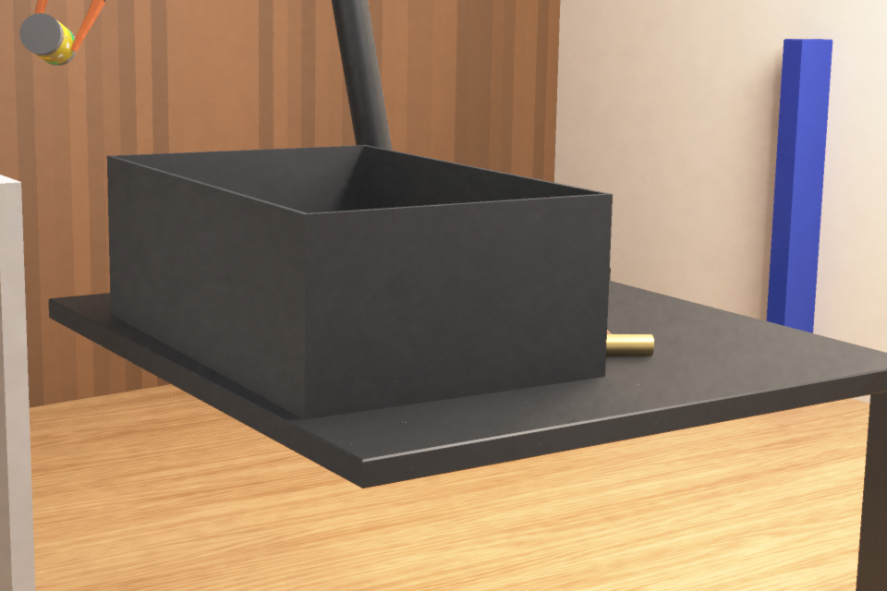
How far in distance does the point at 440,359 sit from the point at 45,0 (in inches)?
34.47

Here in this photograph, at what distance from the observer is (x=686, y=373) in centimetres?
186.9

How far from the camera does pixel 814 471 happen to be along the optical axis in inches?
157.88

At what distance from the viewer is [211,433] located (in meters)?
4.243

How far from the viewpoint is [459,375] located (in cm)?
173.4

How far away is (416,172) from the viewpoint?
2170mm

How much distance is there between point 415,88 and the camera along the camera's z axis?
517.3cm

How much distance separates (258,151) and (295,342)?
62.8 centimetres

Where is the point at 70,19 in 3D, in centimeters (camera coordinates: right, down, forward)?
(-105.0, -77.7, 434.9)

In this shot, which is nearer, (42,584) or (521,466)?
(42,584)

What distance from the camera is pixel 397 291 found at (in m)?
1.672

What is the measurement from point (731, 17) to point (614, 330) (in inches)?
120.69

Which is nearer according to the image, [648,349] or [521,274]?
[521,274]

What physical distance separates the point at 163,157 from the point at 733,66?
3160 mm

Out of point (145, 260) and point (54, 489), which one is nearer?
point (145, 260)

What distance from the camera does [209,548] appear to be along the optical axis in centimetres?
337.8

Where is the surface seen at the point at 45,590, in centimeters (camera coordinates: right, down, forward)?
(-80.7, 59.9, 313.1)
